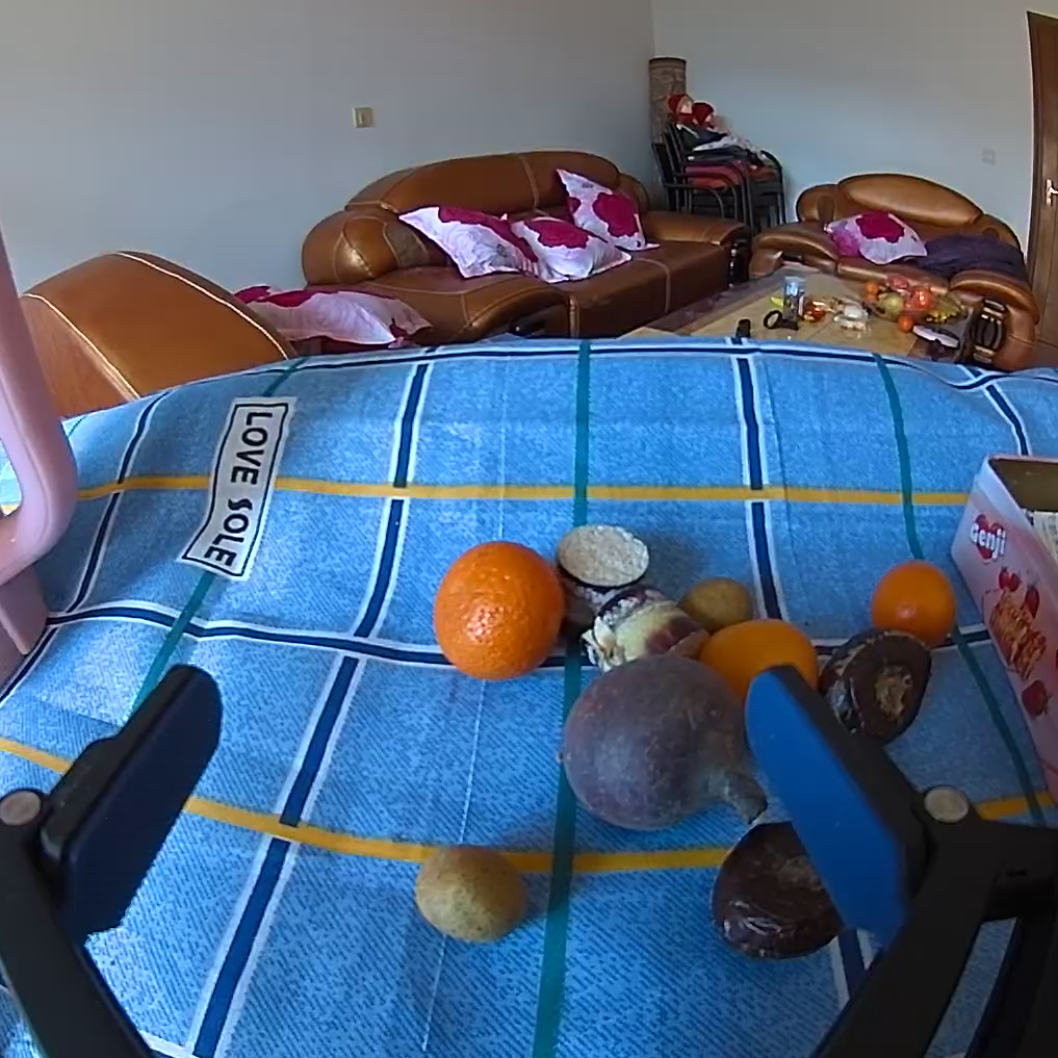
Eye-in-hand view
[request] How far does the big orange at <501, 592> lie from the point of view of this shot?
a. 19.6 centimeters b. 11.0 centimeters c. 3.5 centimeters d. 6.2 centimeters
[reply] a
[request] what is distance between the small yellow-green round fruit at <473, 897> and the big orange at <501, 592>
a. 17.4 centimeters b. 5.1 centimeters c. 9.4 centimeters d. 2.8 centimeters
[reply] c
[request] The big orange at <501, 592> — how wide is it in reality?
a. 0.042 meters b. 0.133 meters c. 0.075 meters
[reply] a
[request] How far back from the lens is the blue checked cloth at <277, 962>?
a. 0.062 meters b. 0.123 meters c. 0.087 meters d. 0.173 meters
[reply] b
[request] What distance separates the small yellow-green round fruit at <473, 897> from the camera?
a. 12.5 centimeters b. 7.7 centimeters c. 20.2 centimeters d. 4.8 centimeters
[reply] a
